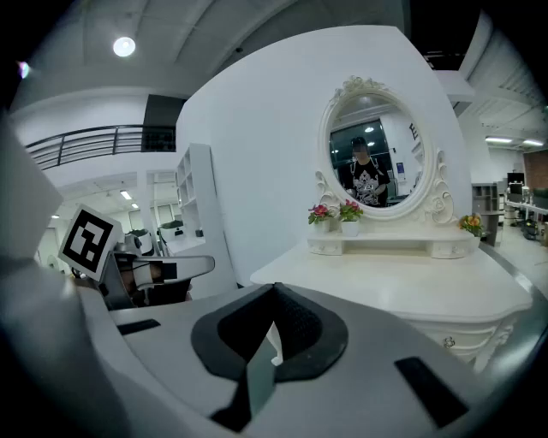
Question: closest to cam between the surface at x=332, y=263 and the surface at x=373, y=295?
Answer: The surface at x=373, y=295

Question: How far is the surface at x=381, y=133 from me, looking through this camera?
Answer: 420 millimetres

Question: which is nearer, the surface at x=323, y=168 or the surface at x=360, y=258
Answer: The surface at x=360, y=258

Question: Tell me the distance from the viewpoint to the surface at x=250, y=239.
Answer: 1117 millimetres

